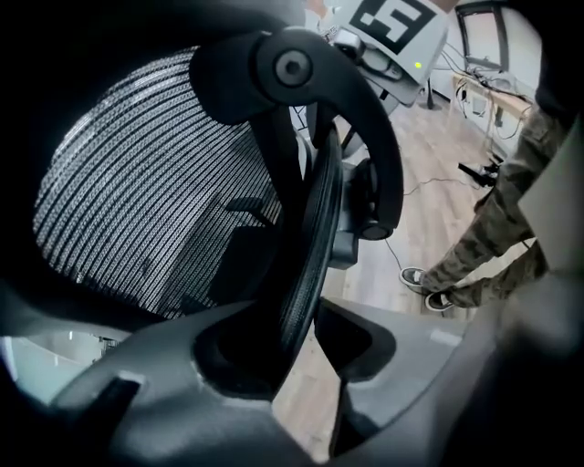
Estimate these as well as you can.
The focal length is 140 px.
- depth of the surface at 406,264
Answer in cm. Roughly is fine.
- Close to 71 cm.
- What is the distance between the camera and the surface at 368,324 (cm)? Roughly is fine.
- Its depth is about 6 cm.
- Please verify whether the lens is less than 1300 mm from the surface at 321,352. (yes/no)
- yes
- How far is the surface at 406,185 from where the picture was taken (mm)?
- About 944 mm from the camera.
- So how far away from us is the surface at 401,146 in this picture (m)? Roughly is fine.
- 1.13 m, roughly.
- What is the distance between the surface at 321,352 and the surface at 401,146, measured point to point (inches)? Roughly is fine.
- Roughly 79 in.
